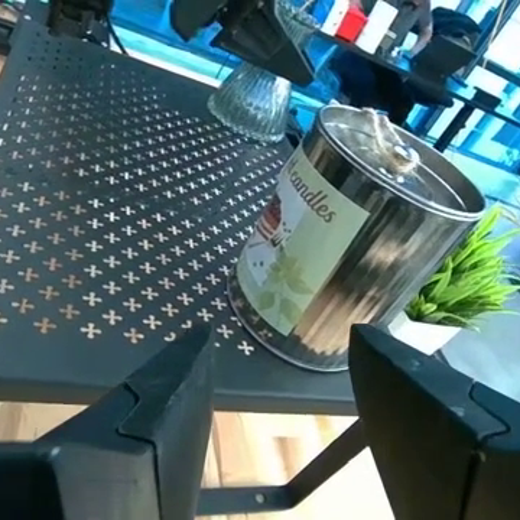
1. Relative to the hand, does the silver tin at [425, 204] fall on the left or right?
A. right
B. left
A.
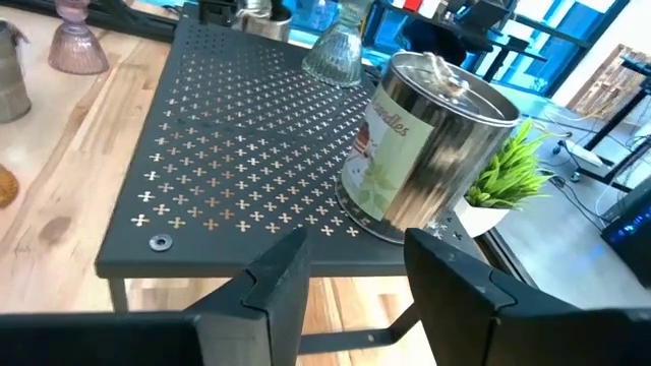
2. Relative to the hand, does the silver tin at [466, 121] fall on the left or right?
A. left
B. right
B.
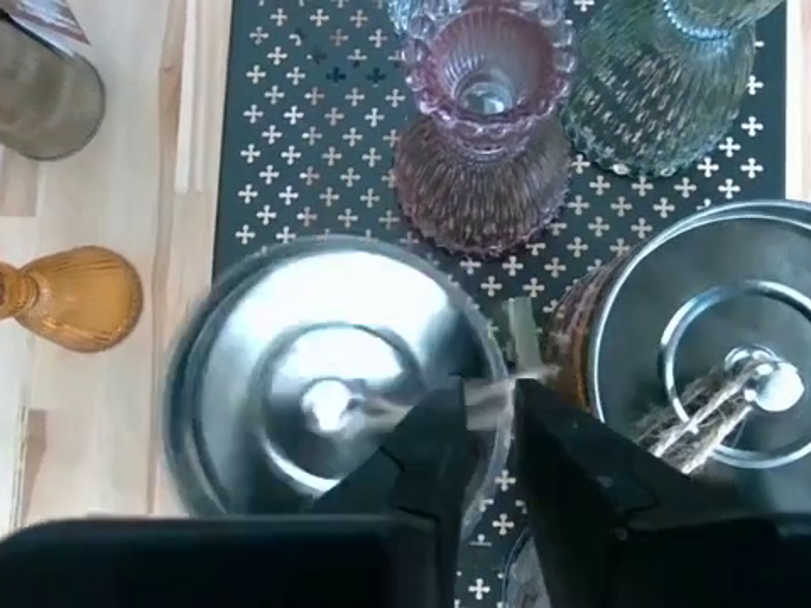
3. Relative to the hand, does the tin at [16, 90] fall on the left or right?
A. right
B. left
B.
